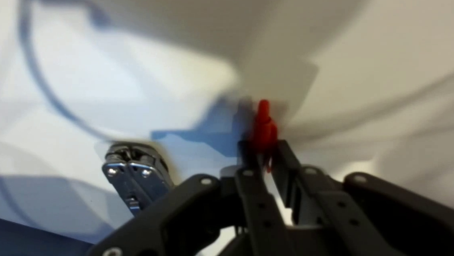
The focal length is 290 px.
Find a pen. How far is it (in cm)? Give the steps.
Location: (265, 134)
Endpoints: (251, 132), (277, 138)
Apparent span = √((277 − 251)² + (138 − 132)²) = 27 px
Real span ≈ 1.4 cm
Distance from the camera = focal length × real span / apparent span = 290 × 1.4 / 27 = 15.0 cm
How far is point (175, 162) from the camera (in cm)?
18.2
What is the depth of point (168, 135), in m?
0.167
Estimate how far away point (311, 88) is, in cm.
14.9
